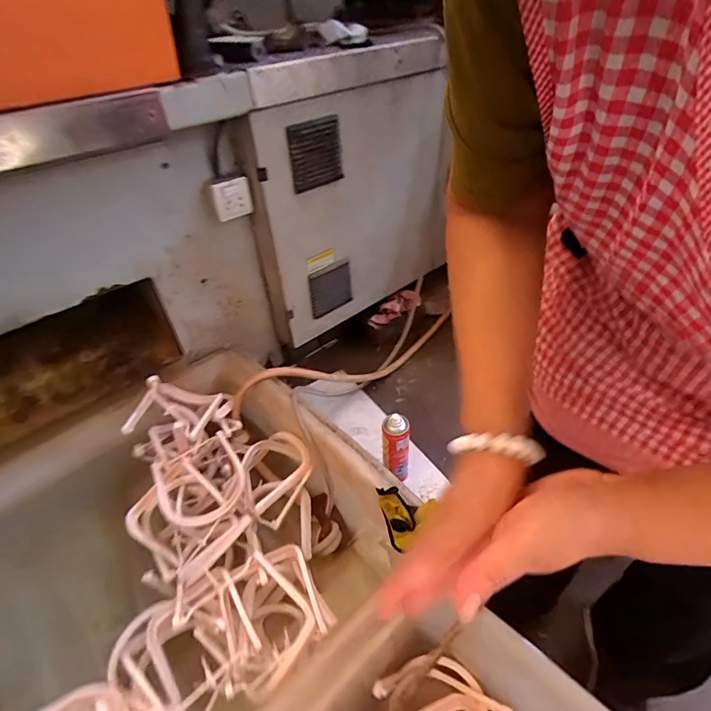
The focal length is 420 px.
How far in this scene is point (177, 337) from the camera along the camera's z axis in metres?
1.16

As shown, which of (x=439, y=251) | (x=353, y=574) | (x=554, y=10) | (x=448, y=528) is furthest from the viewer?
(x=439, y=251)

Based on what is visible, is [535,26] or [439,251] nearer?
[535,26]

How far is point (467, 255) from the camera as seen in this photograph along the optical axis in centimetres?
34.4

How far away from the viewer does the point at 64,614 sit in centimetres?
87.9

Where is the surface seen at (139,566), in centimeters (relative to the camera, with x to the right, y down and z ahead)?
(-50.1, 49.0, 98.1)

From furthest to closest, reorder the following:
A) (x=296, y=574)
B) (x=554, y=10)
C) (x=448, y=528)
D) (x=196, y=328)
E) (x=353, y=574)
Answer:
(x=196, y=328)
(x=353, y=574)
(x=296, y=574)
(x=448, y=528)
(x=554, y=10)

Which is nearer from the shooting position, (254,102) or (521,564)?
(521,564)

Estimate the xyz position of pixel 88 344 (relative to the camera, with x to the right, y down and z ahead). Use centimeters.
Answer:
(-70.9, -2.9, 112.5)

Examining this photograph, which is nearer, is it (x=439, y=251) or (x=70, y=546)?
(x=70, y=546)

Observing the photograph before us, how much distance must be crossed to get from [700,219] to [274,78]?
3.227ft

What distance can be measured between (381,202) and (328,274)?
281 mm

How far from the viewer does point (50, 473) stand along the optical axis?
995 millimetres

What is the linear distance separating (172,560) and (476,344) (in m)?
0.82

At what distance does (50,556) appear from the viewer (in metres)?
0.93

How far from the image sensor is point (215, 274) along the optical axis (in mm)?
1133

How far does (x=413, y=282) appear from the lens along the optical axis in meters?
1.57

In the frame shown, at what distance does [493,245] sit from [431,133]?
3.371 ft

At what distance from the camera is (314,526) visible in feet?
3.10

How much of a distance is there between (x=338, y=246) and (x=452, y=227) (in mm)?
961

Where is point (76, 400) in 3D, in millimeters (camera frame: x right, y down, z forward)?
(-696, 112, 1055)

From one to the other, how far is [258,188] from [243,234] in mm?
125

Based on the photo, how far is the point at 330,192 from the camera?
1165 mm
